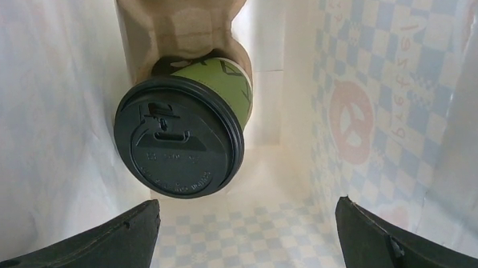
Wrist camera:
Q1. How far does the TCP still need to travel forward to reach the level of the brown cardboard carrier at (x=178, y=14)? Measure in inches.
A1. 6.4 inches.

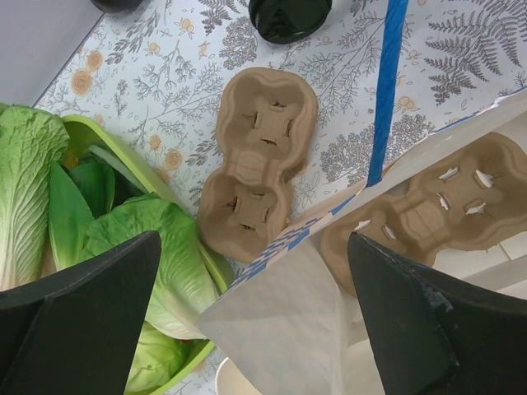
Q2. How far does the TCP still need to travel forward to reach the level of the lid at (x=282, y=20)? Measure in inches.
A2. 12.0 inches.

